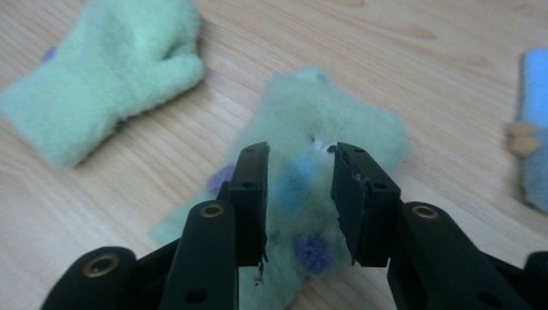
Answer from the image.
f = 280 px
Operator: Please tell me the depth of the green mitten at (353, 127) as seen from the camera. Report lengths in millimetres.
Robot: Roughly 105 mm.
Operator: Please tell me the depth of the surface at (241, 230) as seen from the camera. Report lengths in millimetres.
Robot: Roughly 75 mm.
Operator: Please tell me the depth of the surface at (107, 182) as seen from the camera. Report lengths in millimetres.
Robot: Roughly 139 mm.
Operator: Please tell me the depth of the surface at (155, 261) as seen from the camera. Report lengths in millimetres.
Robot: Roughly 64 mm.
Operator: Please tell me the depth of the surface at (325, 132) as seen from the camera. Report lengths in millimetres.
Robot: Roughly 114 mm.
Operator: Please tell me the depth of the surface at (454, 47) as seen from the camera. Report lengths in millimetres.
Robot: Roughly 175 mm.
